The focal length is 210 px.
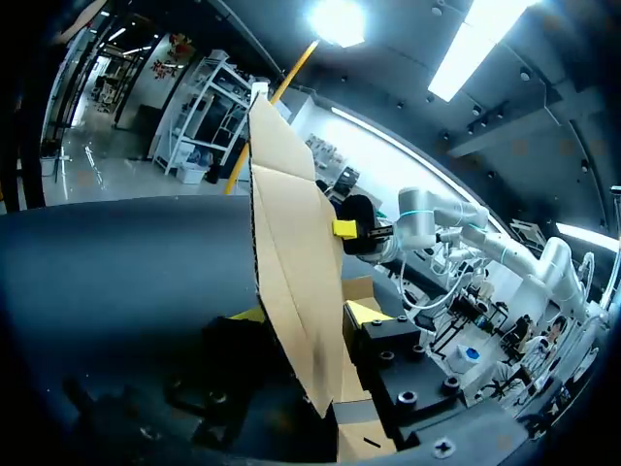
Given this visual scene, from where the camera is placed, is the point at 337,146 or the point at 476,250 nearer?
the point at 476,250

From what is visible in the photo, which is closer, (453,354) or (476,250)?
(476,250)

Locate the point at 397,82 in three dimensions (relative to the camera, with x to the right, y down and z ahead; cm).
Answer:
(157.3, -269.4, 283.7)

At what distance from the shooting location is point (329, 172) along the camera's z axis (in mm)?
4826

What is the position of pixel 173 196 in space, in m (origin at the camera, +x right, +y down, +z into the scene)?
(-0.339, -0.077, 0.415)

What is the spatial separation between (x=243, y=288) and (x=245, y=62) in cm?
464.3

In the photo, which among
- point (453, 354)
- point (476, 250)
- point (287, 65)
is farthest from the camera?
point (287, 65)

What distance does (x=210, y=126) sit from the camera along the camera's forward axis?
2.63 meters

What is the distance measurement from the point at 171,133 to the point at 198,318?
10.410 ft

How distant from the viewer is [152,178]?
6.563 ft

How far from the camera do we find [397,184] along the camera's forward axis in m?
4.49

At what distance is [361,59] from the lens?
2.71 m

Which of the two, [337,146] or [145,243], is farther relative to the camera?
[337,146]

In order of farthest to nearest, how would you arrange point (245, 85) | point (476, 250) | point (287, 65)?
1. point (287, 65)
2. point (245, 85)
3. point (476, 250)

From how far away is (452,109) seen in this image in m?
2.56

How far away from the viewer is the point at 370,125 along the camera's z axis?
430.3 cm

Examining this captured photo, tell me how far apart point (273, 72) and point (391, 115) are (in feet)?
9.73

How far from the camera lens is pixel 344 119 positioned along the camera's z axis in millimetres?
4667

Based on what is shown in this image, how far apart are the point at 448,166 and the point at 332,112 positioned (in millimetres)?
3233

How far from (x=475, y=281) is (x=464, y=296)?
0.40 m

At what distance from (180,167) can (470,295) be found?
3.98 metres

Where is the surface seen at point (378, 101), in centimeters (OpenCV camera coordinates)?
(160.4, -303.9, 406.5)

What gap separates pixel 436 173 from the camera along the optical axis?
4.22 metres
